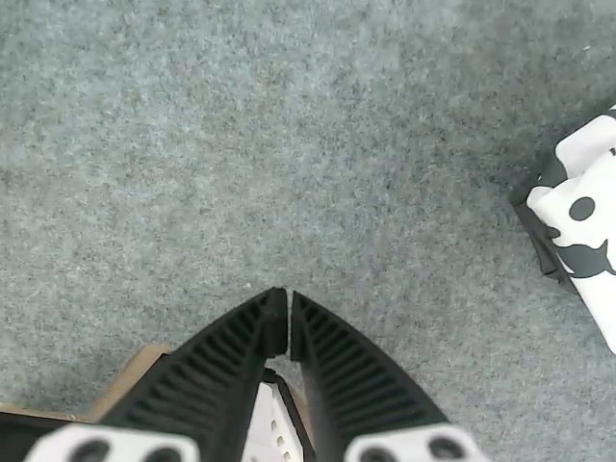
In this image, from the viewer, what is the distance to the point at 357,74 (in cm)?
20.7

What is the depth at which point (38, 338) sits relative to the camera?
0.761 feet

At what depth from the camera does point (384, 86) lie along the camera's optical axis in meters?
0.21

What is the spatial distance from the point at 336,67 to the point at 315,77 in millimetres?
11

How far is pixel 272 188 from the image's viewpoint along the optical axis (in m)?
0.22

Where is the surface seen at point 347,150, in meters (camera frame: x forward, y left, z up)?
(0.216, -0.015, 0.040)

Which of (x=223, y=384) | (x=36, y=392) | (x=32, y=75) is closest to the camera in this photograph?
(x=223, y=384)

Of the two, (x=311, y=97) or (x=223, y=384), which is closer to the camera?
(x=223, y=384)

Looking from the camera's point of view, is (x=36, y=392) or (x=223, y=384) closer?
(x=223, y=384)

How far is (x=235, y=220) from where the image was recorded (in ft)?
0.73

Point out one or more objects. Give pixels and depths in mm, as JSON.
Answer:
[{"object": "white shirt", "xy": [577, 207], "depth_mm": 184}]

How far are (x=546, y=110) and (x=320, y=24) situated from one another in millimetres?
119

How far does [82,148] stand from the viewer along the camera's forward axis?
0.21 metres

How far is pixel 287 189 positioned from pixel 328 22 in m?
0.08

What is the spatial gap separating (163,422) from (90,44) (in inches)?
7.20

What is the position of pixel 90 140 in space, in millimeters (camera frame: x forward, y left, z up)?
(207, 108, 44)

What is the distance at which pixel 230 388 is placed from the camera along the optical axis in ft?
0.30

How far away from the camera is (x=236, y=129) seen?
210 mm
